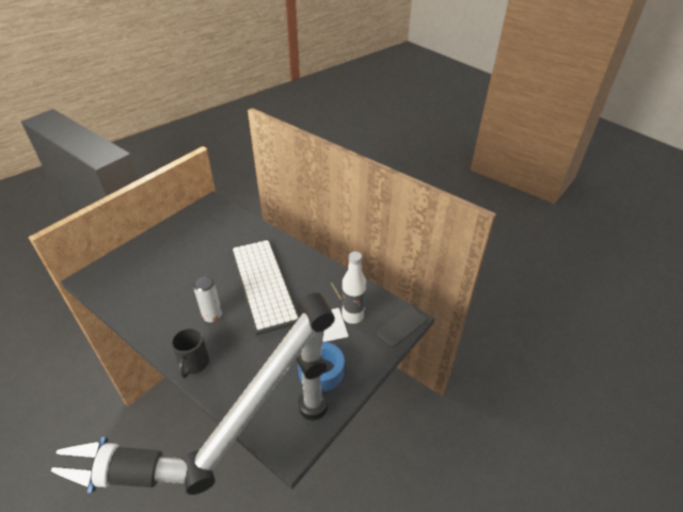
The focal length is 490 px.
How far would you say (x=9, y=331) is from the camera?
2.237 m

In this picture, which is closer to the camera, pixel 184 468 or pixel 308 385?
pixel 184 468

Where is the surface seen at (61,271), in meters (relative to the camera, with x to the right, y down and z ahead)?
(-0.836, 0.046, 1.462)

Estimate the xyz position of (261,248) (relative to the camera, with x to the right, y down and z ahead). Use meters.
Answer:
(-0.253, -0.025, 1.561)

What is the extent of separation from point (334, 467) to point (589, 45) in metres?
2.249

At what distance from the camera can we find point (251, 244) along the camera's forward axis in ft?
5.156

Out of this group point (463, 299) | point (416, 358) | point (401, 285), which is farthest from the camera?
point (416, 358)

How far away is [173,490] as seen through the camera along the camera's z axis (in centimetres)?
173.7

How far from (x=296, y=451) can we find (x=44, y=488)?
1.209 m

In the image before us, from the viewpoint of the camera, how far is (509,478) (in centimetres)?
177.4

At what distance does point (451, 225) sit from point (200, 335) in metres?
0.783

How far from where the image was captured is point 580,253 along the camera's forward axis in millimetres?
2638

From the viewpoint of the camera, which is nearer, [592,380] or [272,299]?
[272,299]

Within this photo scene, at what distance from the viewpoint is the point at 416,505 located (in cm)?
170.6

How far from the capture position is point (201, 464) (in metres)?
0.886

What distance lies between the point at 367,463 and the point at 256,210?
63.22 inches

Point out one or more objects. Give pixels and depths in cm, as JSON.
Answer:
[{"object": "keyboard", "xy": [264, 287], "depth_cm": 143.8}, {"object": "mug", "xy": [192, 357], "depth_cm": 120.0}, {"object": "bottle", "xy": [353, 290], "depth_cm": 127.2}, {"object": "can", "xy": [207, 299], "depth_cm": 129.6}]

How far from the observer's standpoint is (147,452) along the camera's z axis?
2.915 ft
